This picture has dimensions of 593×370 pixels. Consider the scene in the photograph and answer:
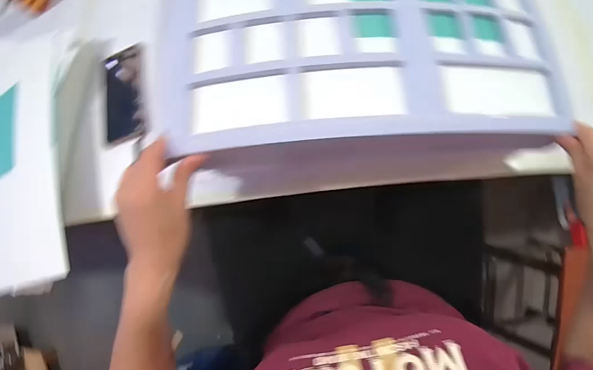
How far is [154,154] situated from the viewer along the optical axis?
31.1 cm

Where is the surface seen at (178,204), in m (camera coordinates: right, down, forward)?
(-0.107, 0.017, 0.304)

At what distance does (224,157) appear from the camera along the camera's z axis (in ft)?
1.446

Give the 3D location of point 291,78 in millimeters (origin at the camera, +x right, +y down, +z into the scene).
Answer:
(-4, -102, 322)

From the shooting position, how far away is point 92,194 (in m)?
0.484

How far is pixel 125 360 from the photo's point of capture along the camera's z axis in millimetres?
291

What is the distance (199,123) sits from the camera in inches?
13.27

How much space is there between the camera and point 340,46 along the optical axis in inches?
12.61

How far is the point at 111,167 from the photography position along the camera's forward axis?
0.483m

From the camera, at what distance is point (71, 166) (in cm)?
48.4

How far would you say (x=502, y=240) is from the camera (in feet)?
3.472
